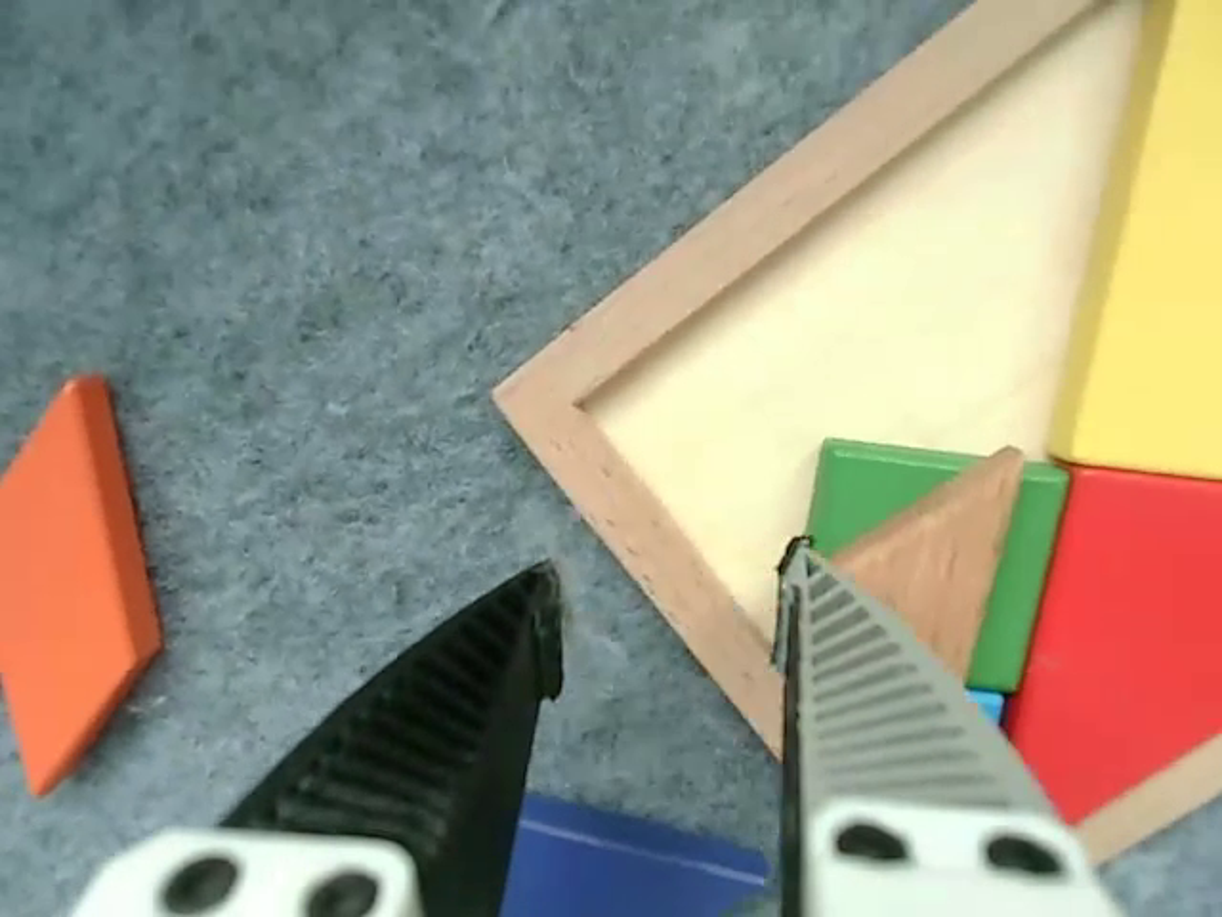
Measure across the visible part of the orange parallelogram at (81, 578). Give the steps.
True span ≈ 6.8 cm
Opposite edges: (81, 377), (81, 757)
Span in the image = 757 − 377 = 380 px
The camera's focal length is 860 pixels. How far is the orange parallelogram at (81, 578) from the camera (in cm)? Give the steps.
Depth = focal length × true span / span in the image = 860 × 6.8 / 380 = 15.4 cm
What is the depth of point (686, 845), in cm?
14.9
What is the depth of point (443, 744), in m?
0.093
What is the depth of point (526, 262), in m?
0.137
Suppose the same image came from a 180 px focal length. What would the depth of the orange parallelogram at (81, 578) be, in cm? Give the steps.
Depth = focal length × true span / span in the image = 180 × 6.8 / 380 = 3.2 cm
